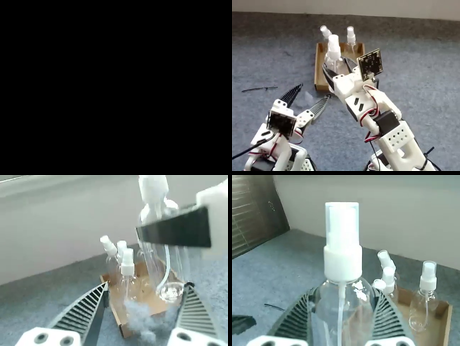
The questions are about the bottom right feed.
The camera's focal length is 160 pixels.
The actual distance between point x=308, y=256 and point x=378, y=263 is close to 0.235 m.
Measured point to point, the box at x=442, y=317 and the bottle at x=343, y=307 are 0.283 m apart.
Of the bottle at x=343, y=307 and the box at x=442, y=317, the more distant from the viewpoint is the box.
The estimated distance from point x=371, y=295 to point x=306, y=325 is 0.044 m.
From the lens, point x=306, y=325 is about 0.088 m away.
The real-world distance between point x=380, y=300 and point x=274, y=198 is approximately 0.682 m.
